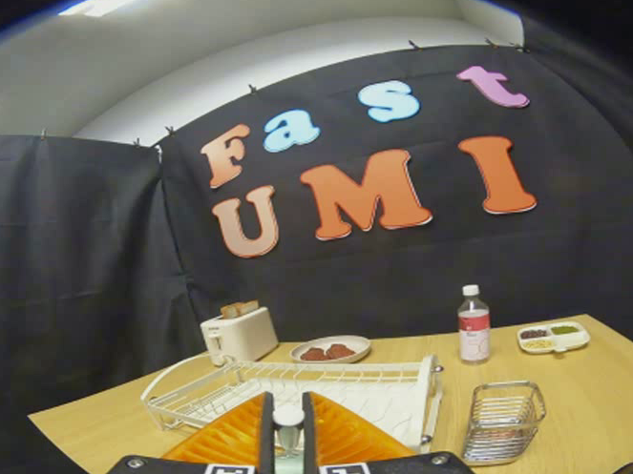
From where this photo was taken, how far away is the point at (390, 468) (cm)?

about 6.0 cm

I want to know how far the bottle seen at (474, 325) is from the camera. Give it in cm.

about 50.4 cm

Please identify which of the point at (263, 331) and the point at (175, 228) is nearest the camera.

the point at (263, 331)

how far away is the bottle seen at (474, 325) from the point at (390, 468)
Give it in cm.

about 53.1 cm

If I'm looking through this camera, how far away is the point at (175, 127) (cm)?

about 132.3 cm

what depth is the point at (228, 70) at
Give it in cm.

about 122.3 cm

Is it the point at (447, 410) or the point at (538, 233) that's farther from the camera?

the point at (538, 233)

